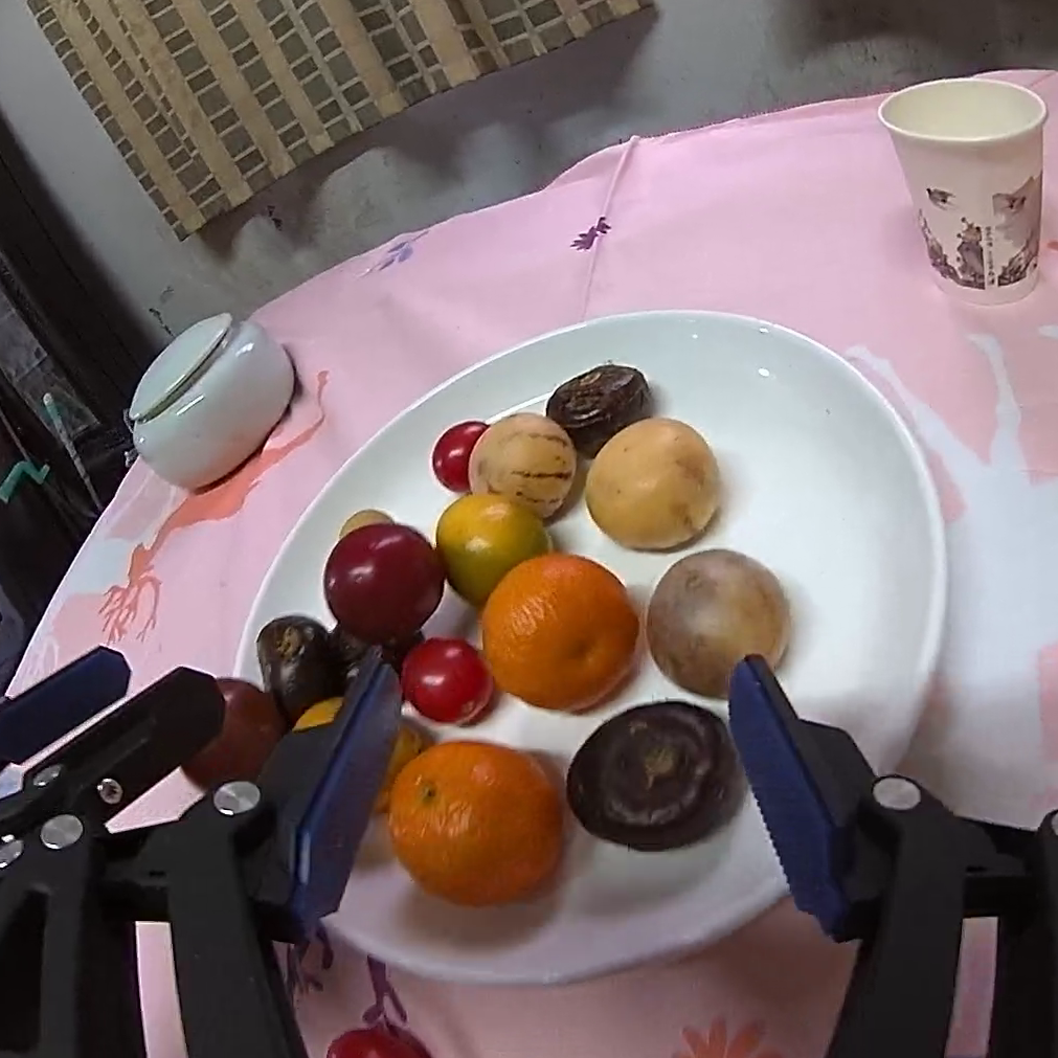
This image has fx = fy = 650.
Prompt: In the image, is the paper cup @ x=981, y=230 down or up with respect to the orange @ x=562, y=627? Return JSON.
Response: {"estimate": "up"}

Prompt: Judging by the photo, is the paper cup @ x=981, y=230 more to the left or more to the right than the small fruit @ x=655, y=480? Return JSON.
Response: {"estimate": "right"}

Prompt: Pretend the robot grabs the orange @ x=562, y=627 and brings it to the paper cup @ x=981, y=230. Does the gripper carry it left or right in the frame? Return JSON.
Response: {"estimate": "right"}

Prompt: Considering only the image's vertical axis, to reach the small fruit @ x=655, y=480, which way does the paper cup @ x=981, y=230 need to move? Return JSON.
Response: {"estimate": "down"}

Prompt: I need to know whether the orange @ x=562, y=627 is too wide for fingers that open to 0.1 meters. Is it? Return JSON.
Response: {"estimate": false}

